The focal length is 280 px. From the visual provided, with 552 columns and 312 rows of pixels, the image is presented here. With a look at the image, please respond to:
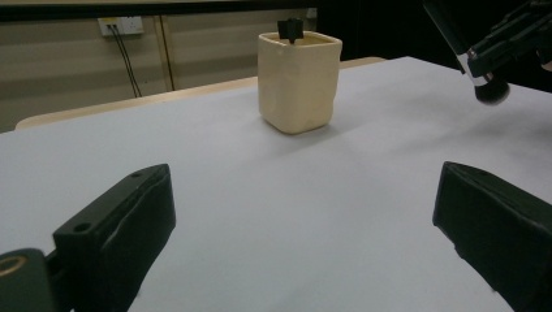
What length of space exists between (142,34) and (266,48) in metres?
1.213

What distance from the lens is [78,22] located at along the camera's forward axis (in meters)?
1.126

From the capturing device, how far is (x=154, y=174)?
82mm

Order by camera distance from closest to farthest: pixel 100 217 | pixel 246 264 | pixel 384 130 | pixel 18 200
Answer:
pixel 100 217
pixel 246 264
pixel 18 200
pixel 384 130

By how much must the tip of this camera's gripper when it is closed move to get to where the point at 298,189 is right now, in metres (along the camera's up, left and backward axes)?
(-0.024, -0.012, -0.157)

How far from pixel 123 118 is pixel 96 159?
0.321 ft

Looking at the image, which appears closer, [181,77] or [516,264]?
[516,264]

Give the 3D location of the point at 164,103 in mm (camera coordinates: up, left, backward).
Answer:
(81, 171, -430)

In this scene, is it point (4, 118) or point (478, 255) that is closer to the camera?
point (478, 255)

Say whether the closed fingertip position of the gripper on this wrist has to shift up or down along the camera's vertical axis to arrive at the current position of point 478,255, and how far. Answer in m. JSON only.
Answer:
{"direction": "down", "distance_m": 0.020}

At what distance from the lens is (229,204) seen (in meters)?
0.250

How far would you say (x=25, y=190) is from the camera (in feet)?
0.850

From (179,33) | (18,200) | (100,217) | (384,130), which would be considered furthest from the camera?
(179,33)

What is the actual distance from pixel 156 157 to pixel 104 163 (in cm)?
5.2

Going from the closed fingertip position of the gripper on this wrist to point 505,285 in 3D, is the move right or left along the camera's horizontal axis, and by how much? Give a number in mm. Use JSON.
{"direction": "right", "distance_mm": 46}

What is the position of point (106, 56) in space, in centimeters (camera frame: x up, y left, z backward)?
(43.9, 74.9, -123.2)

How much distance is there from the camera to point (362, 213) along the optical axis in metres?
0.245

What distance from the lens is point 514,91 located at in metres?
0.508

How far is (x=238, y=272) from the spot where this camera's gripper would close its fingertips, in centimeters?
11.5

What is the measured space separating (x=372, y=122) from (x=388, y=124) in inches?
0.85

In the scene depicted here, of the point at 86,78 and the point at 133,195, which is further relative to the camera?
the point at 86,78

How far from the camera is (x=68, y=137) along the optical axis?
0.341m

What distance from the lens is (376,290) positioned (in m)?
0.186

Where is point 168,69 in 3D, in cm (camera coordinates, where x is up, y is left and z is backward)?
(44.0, 54.8, -142.9)

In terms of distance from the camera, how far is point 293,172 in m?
0.293

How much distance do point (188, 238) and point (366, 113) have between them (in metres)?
0.310

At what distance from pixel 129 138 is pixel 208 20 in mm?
1302
